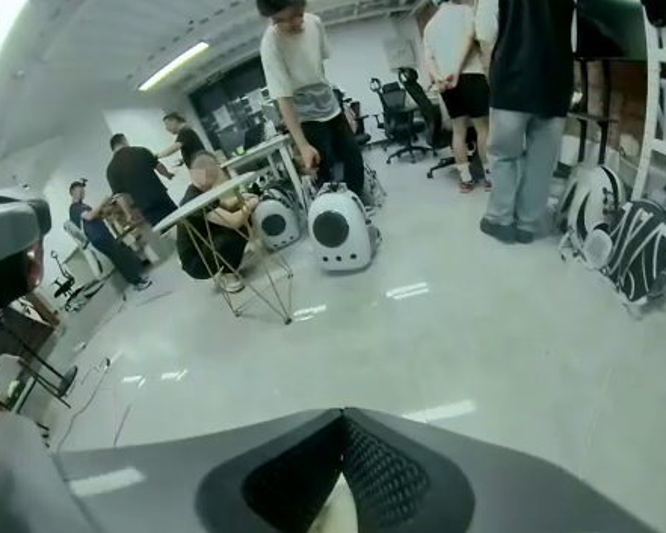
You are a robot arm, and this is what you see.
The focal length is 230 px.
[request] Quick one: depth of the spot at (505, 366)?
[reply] 58.1 centimetres
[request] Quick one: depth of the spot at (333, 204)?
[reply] 113.3 centimetres
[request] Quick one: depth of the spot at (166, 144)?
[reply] 322.8 centimetres
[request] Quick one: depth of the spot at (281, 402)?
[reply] 74.0 centimetres
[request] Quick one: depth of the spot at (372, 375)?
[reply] 72.4 centimetres
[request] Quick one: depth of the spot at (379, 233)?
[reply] 146.4 centimetres
